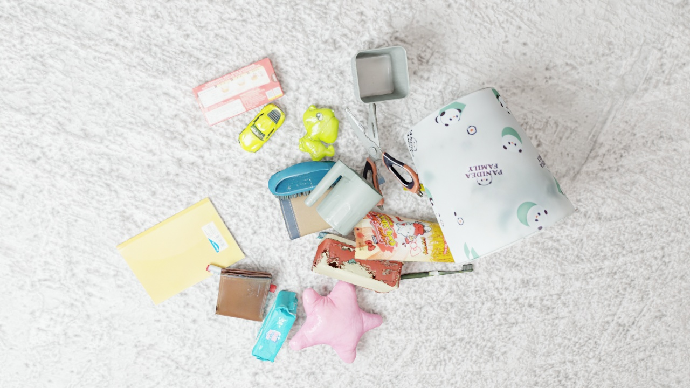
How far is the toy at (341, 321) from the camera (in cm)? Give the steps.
Opposite edges: (302, 300), (382, 321)
Physical size: about 17.1 cm
Size in the image = sqrt((382 - 302)^2 + (321 - 300)^2) = 83 px
Focal length: about 490 px
Distance from the camera = focal length * physical size / size in the image = 490 * 17.1 / 83 = 101.0 cm
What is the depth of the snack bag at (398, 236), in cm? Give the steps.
Opposite edges: (354, 234), (444, 238)
Physical size: about 17.7 cm
Size in the image = sqrt((444 - 354)^2 + (238 - 234)^2) = 90 px
Distance from the camera = focal length * physical size / size in the image = 490 * 17.7 / 90 = 96.4 cm
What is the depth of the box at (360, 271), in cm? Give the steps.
Opposite edges: (316, 250), (400, 277)
Physical size: about 17.4 cm
Size in the image = sqrt((400 - 316)^2 + (277 - 250)^2) = 88 px
Distance from the camera = focal length * physical size / size in the image = 490 * 17.4 / 88 = 96.9 cm
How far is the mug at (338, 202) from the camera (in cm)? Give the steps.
Opposite edges: (321, 179), (364, 216)
Physical size: about 10.6 cm
Size in the image = sqrt((364 - 321)^2 + (216 - 179)^2) = 57 px
Distance from the camera = focal length * physical size / size in the image = 490 * 10.6 / 57 = 91.1 cm
